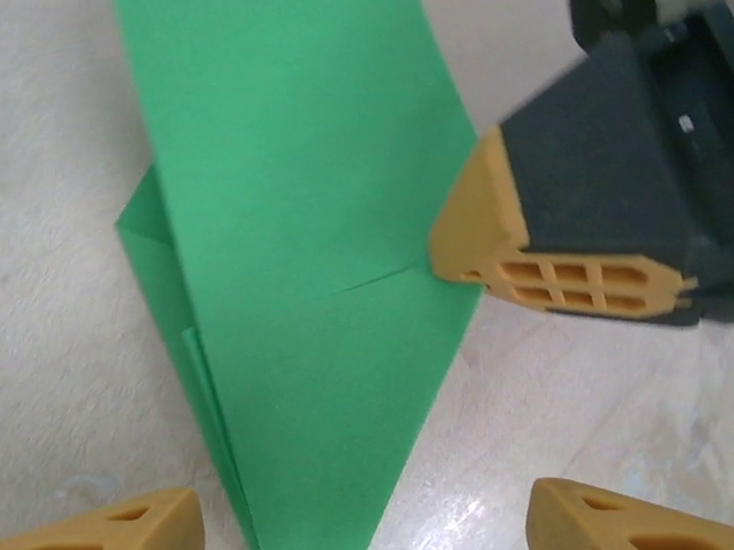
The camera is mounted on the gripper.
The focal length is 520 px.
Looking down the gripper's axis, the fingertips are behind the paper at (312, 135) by 9 centimetres.
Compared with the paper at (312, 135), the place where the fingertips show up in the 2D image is lower.
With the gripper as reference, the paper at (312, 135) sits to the left.
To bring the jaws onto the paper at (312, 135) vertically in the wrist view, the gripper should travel 5 centimetres up.
